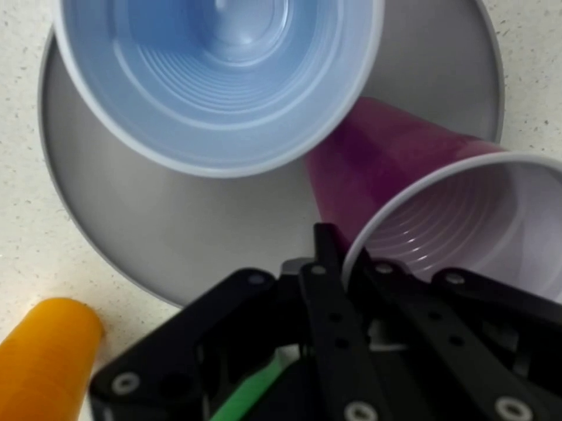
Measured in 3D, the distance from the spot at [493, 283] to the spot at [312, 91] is 8.6 centimeters.
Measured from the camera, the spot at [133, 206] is 27.5 centimeters away.
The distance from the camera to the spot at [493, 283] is 12.4 centimeters.
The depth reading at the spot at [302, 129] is 14.3 centimeters.
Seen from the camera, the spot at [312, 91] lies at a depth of 15.7 centimeters.
